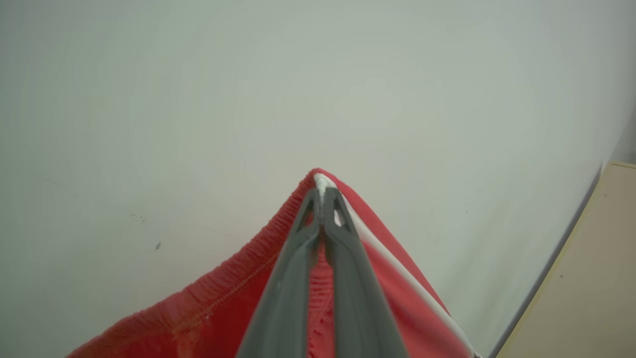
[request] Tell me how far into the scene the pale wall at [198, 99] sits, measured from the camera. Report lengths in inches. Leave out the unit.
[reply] 10.0
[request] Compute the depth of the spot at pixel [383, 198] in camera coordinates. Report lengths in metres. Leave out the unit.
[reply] 0.421
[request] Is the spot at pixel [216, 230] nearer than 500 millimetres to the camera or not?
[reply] yep
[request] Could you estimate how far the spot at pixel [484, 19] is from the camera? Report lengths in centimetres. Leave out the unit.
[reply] 42.5
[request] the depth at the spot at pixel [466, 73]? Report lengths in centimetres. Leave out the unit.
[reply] 43.1
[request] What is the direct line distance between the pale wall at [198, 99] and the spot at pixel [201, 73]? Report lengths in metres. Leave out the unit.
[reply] 0.027
